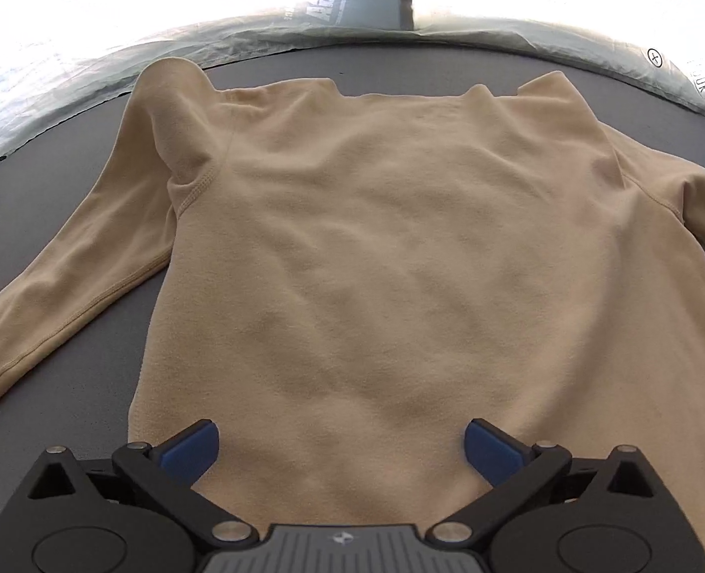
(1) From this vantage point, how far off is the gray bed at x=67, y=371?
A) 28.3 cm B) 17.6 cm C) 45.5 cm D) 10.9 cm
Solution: B
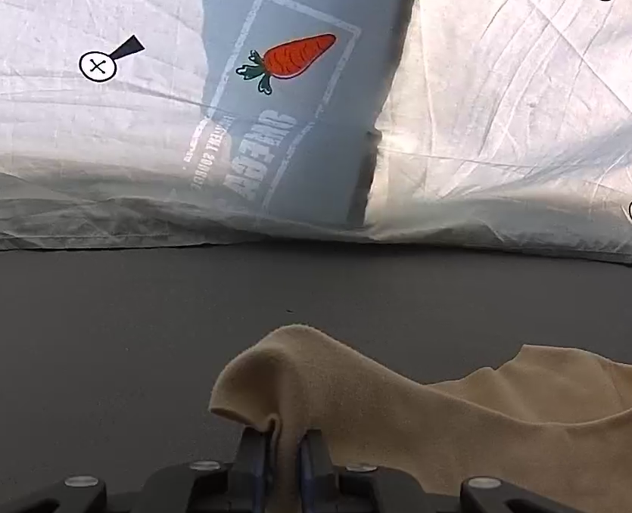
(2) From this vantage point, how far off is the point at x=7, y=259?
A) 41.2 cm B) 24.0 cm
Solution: A
